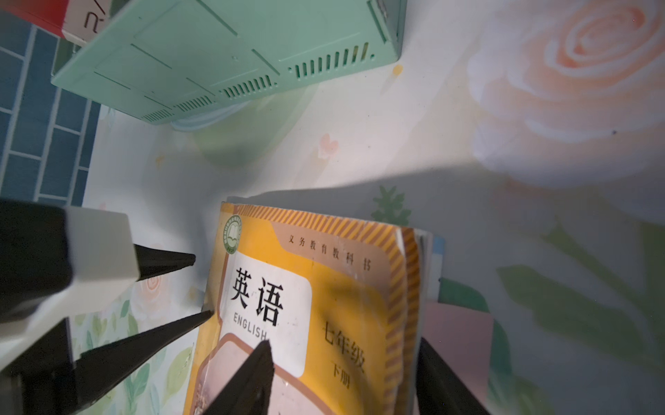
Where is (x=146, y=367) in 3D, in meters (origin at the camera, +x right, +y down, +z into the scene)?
(-0.197, 0.154, 0.246)

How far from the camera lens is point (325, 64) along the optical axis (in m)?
0.153

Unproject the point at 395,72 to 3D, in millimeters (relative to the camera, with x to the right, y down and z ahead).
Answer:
(38, -79, 142)

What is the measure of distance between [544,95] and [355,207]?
0.101 metres

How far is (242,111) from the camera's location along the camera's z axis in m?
0.215

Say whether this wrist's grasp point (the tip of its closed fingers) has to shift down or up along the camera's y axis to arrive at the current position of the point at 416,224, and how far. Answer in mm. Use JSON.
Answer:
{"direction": "up", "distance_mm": 44}

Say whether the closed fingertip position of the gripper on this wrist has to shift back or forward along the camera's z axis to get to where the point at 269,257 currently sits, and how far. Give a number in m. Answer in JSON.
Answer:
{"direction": "forward", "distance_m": 0.044}

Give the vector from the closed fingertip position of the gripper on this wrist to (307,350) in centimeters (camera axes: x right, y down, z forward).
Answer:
(-1.2, 1.0, 1.3)

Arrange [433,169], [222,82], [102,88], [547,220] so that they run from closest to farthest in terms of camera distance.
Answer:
[547,220] < [433,169] < [222,82] < [102,88]

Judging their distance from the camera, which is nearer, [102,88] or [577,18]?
[577,18]

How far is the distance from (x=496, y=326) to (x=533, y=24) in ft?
0.431

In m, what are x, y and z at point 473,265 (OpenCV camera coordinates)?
(0.066, 0.024, 0.109)

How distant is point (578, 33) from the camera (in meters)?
0.101

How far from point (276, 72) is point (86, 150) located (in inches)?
20.46

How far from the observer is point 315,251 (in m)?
0.112

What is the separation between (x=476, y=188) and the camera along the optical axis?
4.44 inches

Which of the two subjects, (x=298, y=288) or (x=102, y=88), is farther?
(x=102, y=88)

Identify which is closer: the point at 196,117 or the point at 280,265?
the point at 280,265

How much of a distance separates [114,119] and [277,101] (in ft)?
1.292

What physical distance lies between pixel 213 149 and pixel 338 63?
0.149m

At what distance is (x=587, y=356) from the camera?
87 millimetres

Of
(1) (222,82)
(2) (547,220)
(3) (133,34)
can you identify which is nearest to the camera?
(2) (547,220)

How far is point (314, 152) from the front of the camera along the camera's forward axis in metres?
0.166

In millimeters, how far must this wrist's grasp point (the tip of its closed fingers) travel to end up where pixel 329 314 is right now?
11

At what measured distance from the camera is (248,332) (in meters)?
0.144

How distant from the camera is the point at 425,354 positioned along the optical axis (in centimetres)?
8.1

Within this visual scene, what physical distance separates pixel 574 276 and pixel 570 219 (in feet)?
0.069
